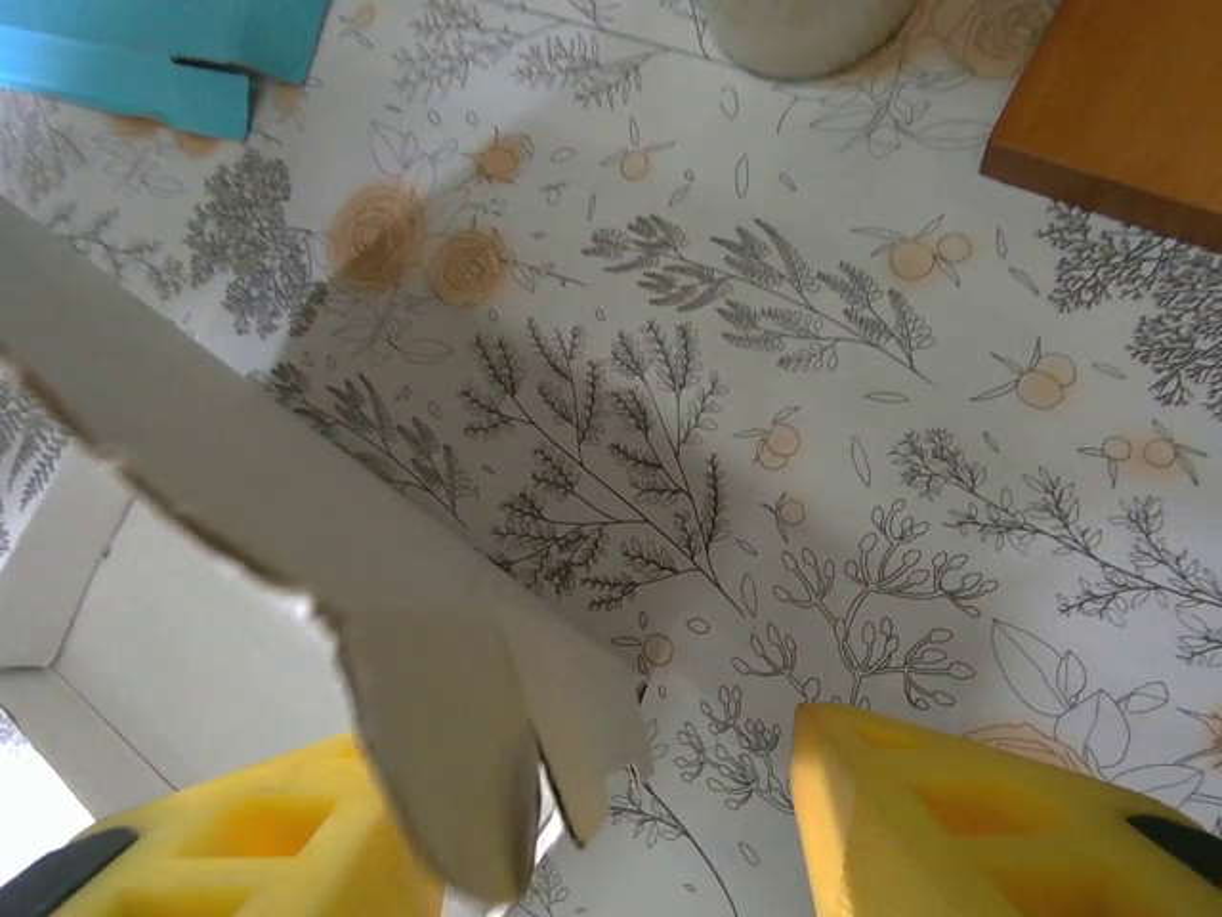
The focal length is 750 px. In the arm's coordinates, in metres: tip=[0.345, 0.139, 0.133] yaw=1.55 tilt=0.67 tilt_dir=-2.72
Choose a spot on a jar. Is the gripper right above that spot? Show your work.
Jar: pixel (783, 39)
Spot straight below the gripper: (759, 650)
Offset right in the picture ≈ 0.018 m
Offset up in the picture ≈ 0.165 m
Picture right, in the arm's axes = (cos(yaw), sin(yaw)) = (cos(1.55), sin(1.55)) = (0.021, 1.000)
Picture up, in the arm's axes = (-sin(yaw), cos(yaw)) = (-1.000, 0.021)
Move = offset right × picture right + offset up × picture up = 0.018 × (0.021, 1.000) + 0.165 × (-1.000, 0.021) = (-0.165, 0.021) m
New position = tip + move = (0.345, 0.139) + (-0.165, 0.021) = (0.180, 0.160) m
Length of the move = √((-0.165)² + 0.021²) = 0.166 m
Lined up (within 0.02 m)? 0.166 ≥ 0.02, so no
